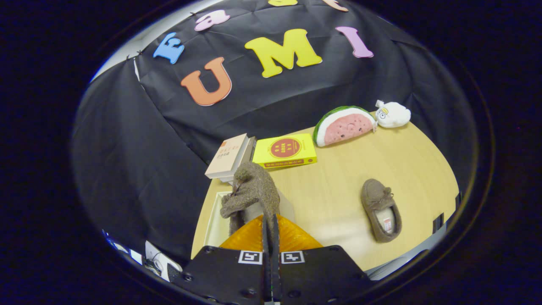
<question>Range to the spot at pixel (x=257, y=127), in millimetres? Number only.</question>
<answer>860</answer>
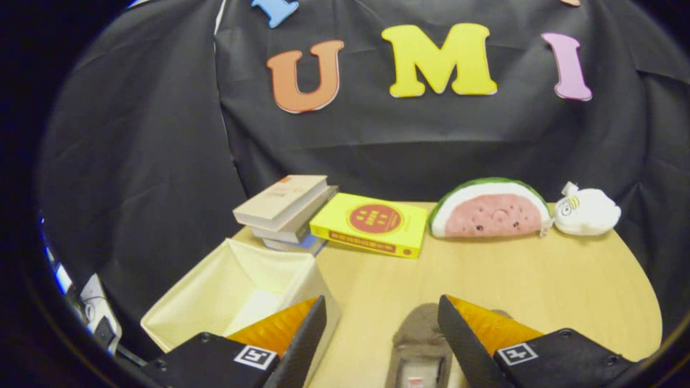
<question>Range to the spot at pixel (x=256, y=159), in millimetres? Number only.</question>
<answer>1028</answer>
